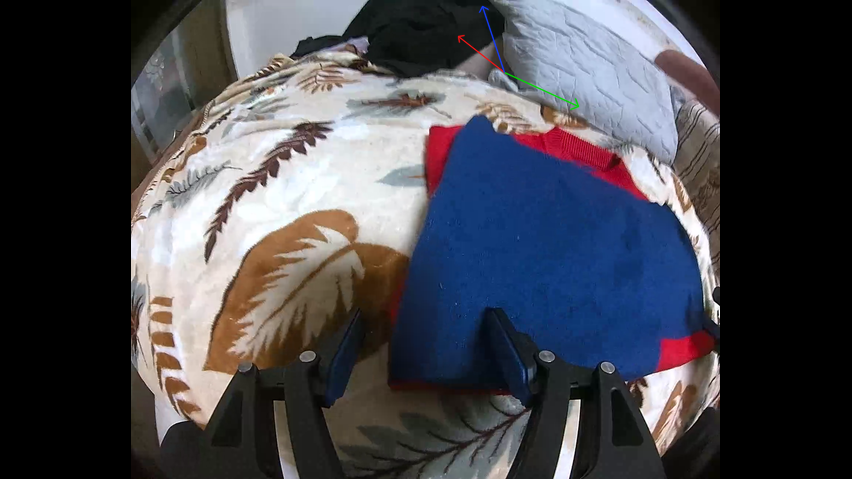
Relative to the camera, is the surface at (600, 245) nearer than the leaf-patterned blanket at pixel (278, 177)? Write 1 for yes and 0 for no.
1
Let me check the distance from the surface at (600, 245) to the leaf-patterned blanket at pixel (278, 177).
around 29 cm
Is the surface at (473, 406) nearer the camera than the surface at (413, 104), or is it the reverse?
the surface at (473, 406)
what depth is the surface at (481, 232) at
around 13 cm
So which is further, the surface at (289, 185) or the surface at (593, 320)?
the surface at (289, 185)
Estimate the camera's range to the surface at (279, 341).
around 10 cm
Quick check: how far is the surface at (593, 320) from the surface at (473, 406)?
around 9 cm
